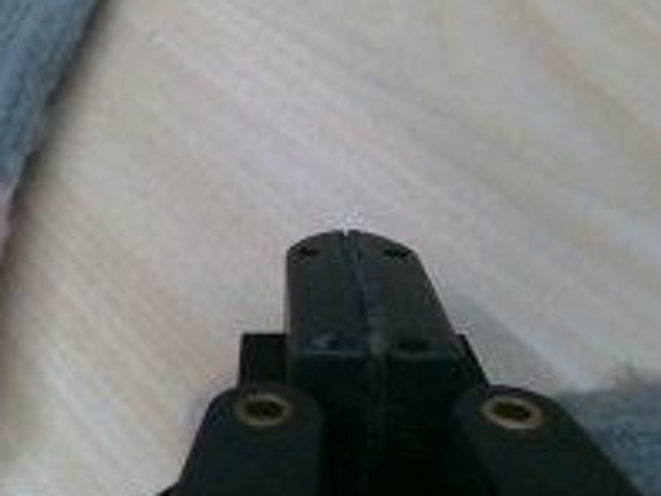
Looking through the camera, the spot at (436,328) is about 8.0 cm away.
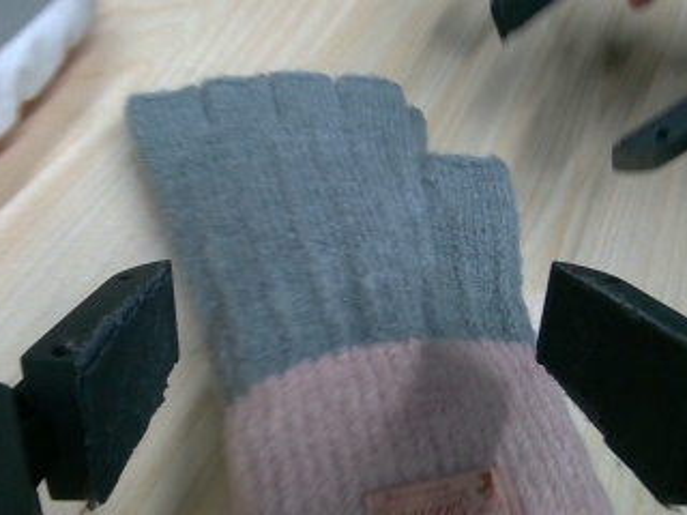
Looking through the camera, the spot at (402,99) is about 16.7 cm away.
